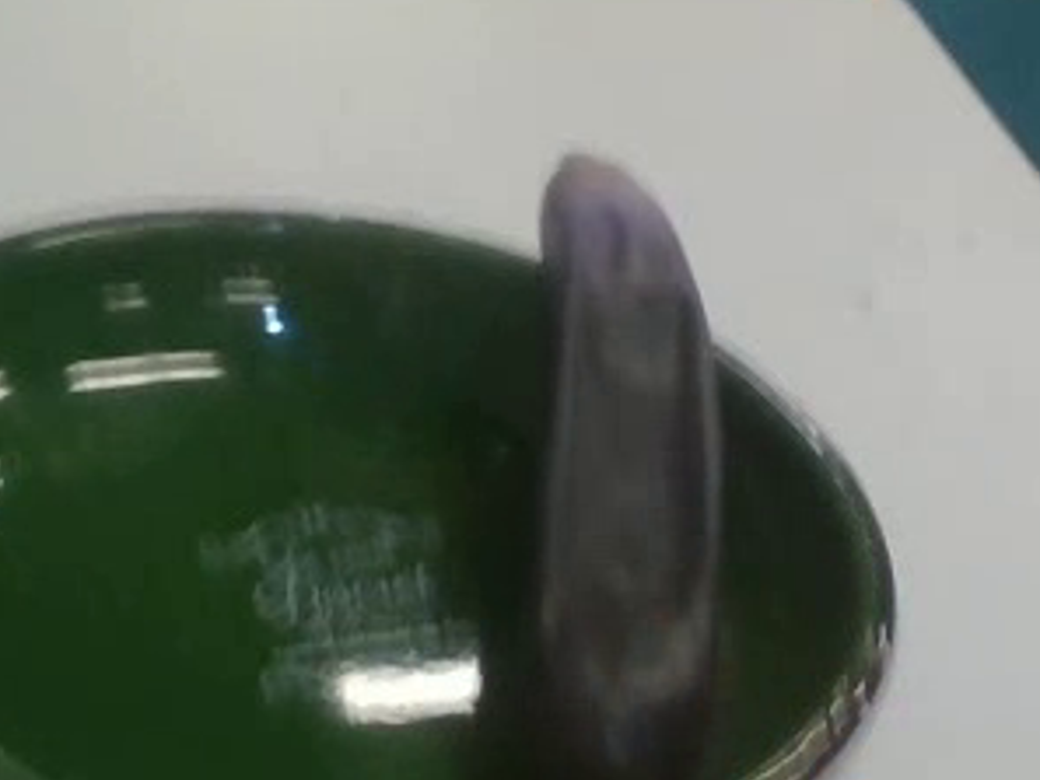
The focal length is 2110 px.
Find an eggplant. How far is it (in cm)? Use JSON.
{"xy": [635, 445], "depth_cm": 42.0}
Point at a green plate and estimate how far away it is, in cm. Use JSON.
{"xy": [127, 526], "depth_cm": 44.5}
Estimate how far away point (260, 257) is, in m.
0.49
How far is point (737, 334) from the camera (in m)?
0.56
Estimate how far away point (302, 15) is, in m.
0.66
